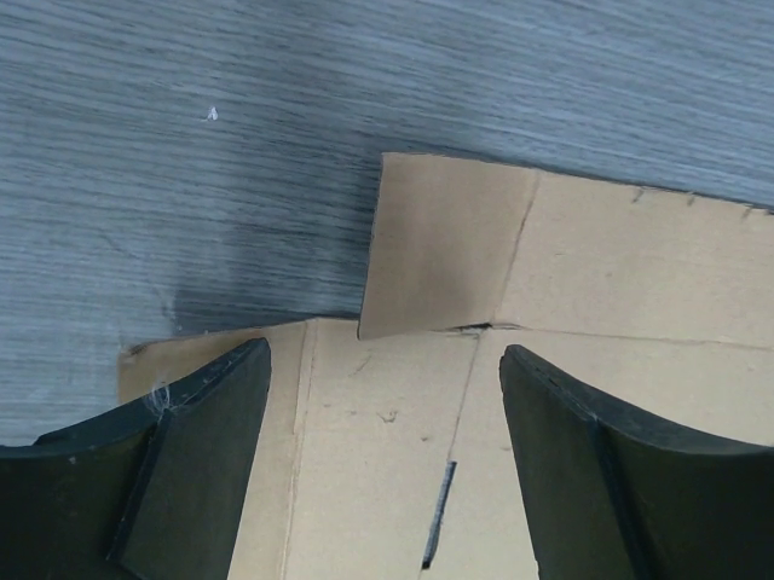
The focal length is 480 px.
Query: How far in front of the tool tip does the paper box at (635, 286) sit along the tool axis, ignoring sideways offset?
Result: Approx. 3.7 cm.
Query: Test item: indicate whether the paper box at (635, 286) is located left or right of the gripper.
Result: Going by the photo, right.
